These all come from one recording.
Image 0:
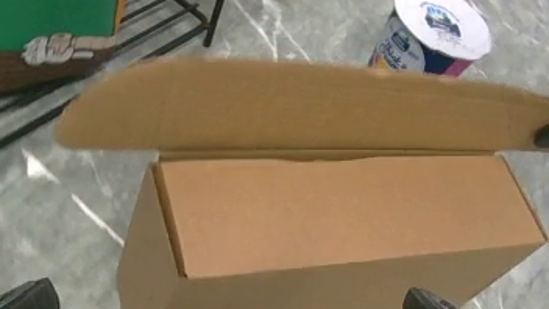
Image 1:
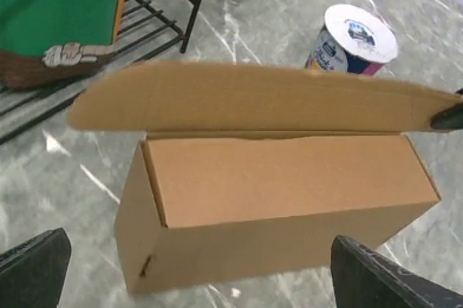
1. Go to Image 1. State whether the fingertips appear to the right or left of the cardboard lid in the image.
right
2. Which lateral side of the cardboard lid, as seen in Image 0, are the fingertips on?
right
